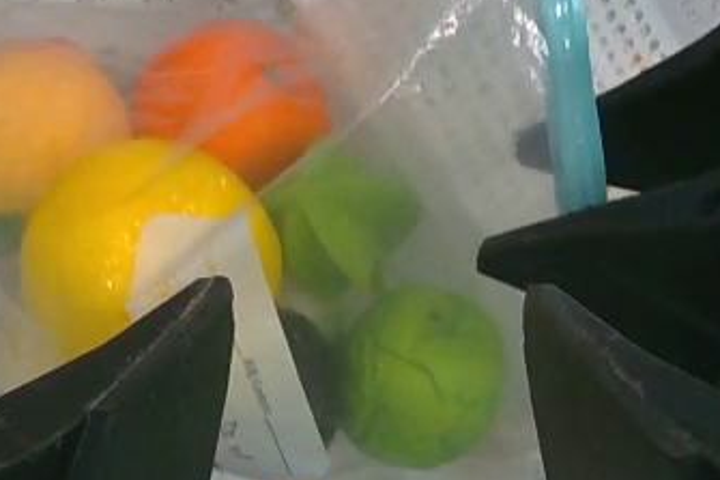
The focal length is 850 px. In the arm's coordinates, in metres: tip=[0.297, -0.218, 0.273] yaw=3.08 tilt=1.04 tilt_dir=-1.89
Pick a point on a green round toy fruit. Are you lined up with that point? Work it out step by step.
Green round toy fruit: at (426, 351)
Going straight down, the gripper lands at: (242, 296)
Error right in the picture ≈ 0.078 m
Error up in the picture ≈ -0.019 m
Picture right, in the arm's axes = (cos(yaw), sin(yaw)) = (cos(3.08), sin(3.08)) = (-0.998, 0.062)
Picture up, in the arm's axes = (-sin(yaw), cos(yaw)) = (-0.062, -0.998)
Move = error right × picture right + error up × picture up = 0.078 × (-0.998, 0.062) + (-0.019) × (-0.062, -0.998) = (-0.077, 0.024) m
Goal = tip + move = (0.297, -0.218) + (-0.077, 0.024) = (0.220, -0.194) m
Length of the move = √((-0.077)² + 0.024²) = 0.081 m
Lined up (within 0.02 m)? 0.081 ≥ 0.02, so no
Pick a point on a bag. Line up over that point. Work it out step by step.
Bag: at (91, 158)
Going straight down, the gripper lands at: (242, 296)
Error right in the picture ≈ -0.039 m
Error up in the picture ≈ 0.042 m
Picture right, in the arm's axes = (cos(yaw), sin(yaw)) = (cos(3.08), sin(3.08)) = (-0.998, 0.062)
Picture up, in the arm's axes = (-sin(yaw), cos(yaw)) = (-0.062, -0.998)
Move = error right × picture right + error up × picture up = -0.039 × (-0.998, 0.062) + 0.042 × (-0.062, -0.998) = (0.036, -0.044) m
Goal = tip + move = (0.297, -0.218) + (0.036, -0.044) = (0.333, -0.262) m
Length of the move = √(0.036² + (-0.044)²) = 0.057 m
Lined up already (within 0.02 m)? 0.057 ≥ 0.02, so no
